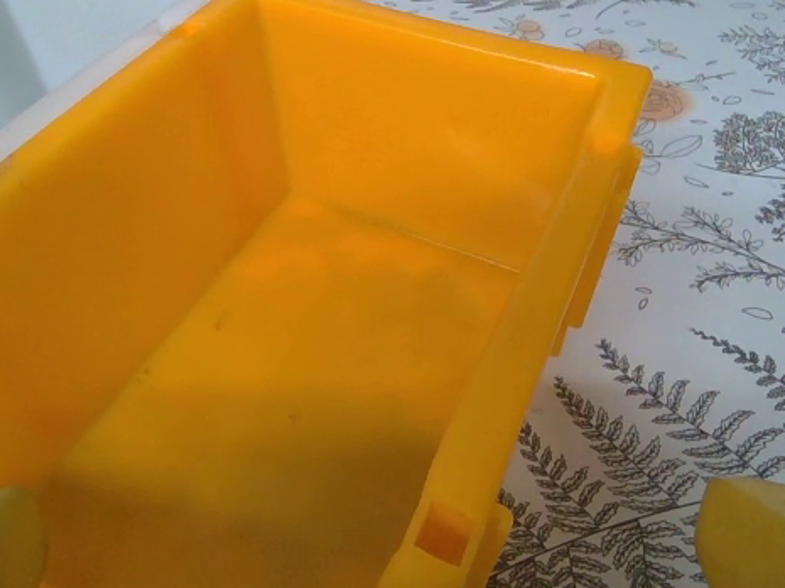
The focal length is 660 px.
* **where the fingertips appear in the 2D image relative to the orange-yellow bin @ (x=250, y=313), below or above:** below
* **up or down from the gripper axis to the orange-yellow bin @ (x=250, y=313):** down
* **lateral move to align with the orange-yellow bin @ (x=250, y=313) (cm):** left: 3.6
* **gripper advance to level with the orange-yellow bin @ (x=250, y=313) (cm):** 11.3
